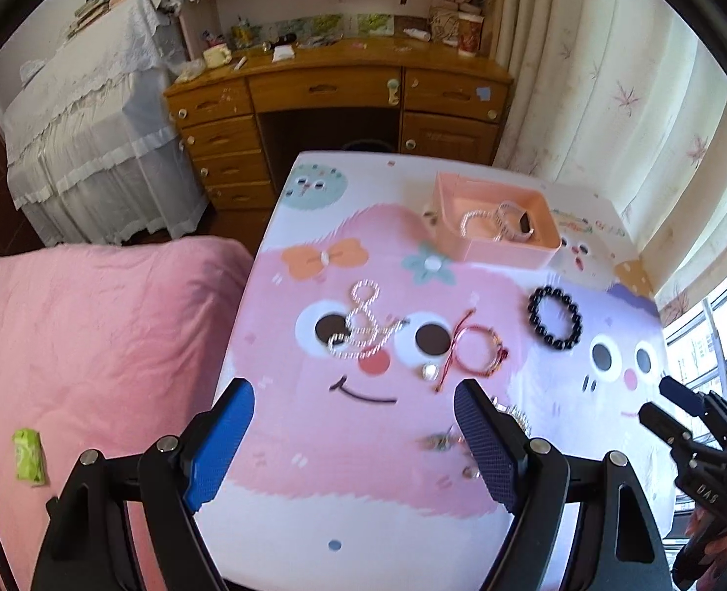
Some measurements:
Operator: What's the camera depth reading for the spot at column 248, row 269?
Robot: 67.2 cm
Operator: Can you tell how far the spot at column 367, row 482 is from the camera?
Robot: 25.3 cm
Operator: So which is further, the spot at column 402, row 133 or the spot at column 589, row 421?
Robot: The spot at column 402, row 133
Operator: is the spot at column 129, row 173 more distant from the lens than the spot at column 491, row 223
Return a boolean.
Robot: True
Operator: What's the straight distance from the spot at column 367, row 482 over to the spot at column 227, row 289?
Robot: 49.5 cm
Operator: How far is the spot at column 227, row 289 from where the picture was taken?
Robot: 60.2 cm
